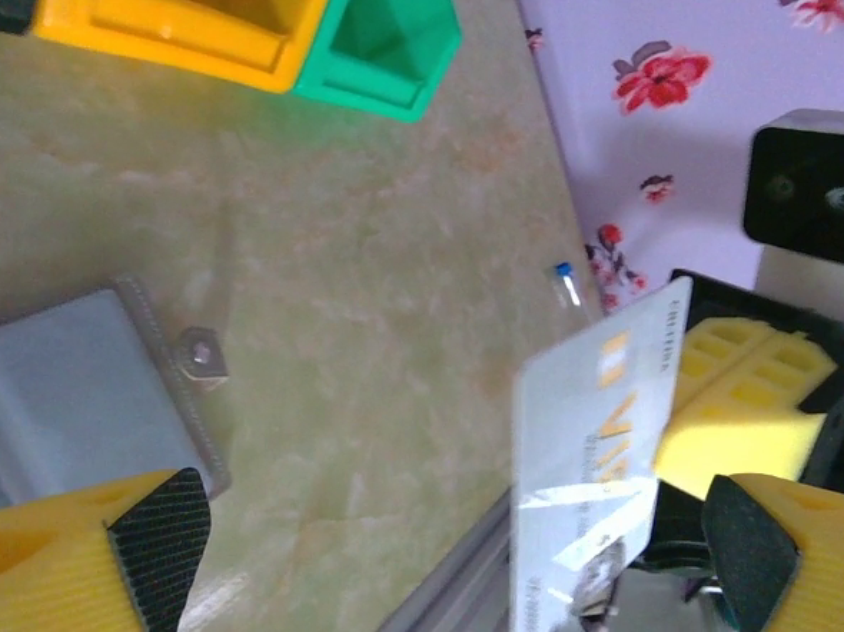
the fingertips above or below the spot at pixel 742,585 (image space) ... above
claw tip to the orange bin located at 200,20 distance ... 23.4 centimeters
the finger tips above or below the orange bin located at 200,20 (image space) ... below
